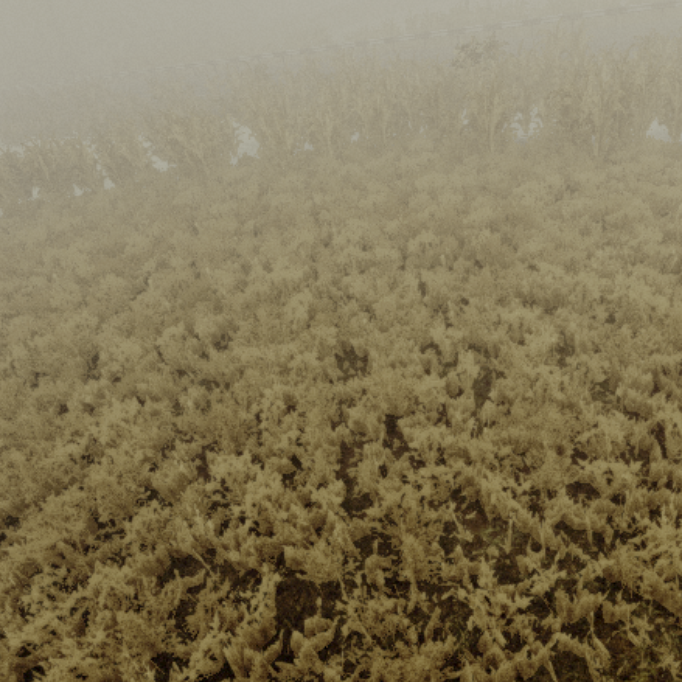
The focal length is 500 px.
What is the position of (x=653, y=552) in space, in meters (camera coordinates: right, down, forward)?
(2.50, 1.68, 3.84)

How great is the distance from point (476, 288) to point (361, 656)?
16.8ft

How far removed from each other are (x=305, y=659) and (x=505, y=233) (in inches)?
296

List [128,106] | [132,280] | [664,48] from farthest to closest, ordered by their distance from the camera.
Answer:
[128,106] → [664,48] → [132,280]

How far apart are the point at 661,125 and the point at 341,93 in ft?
30.6

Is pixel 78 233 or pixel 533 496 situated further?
pixel 78 233

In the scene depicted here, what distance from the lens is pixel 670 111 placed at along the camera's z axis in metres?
11.6

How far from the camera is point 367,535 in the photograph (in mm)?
5055

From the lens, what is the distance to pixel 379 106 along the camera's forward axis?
13.7m

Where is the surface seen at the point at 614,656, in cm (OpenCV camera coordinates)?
(213, 244, 377)

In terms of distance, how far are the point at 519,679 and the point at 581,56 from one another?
1534cm

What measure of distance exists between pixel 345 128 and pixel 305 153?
1.53 m

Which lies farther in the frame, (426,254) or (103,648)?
(426,254)

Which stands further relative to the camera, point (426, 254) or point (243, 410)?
point (426, 254)

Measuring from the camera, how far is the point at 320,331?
7.19 m

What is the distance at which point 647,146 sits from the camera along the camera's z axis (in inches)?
426

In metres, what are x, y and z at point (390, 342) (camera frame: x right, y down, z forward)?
(0.76, 0.01, 7.28)

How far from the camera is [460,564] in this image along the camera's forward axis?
4.39 meters

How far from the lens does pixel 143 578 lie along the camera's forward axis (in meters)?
4.62

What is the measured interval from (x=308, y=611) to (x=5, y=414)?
5642 millimetres

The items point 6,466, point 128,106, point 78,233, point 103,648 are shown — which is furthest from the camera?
point 128,106

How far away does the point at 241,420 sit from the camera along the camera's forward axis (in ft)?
20.0

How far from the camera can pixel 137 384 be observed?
736 cm
